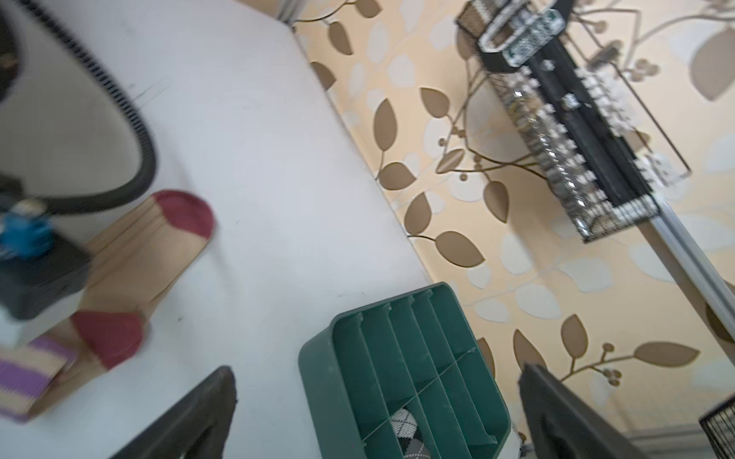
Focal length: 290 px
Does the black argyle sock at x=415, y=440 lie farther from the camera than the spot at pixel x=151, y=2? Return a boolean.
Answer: False
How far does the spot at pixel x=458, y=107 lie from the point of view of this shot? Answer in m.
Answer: ~0.595 m
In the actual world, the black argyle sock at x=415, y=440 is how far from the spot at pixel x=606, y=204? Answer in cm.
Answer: ~36.5 cm
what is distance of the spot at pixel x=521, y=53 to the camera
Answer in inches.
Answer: ~15.2 in
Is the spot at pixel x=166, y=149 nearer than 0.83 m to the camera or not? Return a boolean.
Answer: True
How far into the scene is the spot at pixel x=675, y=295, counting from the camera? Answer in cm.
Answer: ~45.5 cm
